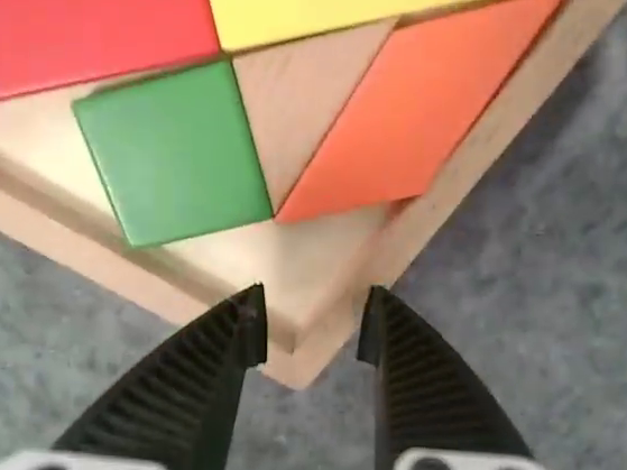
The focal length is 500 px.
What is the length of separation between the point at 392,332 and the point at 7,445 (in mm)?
123

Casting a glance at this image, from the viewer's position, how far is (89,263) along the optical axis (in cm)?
12.0

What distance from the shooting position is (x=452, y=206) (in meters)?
0.115

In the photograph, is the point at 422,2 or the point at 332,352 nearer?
the point at 422,2

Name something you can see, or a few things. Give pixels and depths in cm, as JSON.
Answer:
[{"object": "green square", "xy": [169, 150], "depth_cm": 10.9}, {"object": "orange parallelogram", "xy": [422, 106], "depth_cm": 10.6}, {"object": "tray", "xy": [480, 146], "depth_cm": 11.0}]

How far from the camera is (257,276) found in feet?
0.425

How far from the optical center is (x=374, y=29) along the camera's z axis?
0.333 ft

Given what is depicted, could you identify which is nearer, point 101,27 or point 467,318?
point 101,27

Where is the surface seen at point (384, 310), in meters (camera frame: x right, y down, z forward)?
(0.016, 0.017, 0.116)

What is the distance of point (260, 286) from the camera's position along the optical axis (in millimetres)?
122

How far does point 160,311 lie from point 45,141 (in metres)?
0.048

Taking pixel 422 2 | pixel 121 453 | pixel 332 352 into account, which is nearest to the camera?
pixel 121 453

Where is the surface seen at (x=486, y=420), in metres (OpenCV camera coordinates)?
(0.029, 0.031, 0.085)

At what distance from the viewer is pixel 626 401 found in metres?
0.145

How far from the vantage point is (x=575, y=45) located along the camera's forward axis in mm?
104

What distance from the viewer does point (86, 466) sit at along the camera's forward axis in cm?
7.2

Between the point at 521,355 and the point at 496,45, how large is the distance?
0.082 m
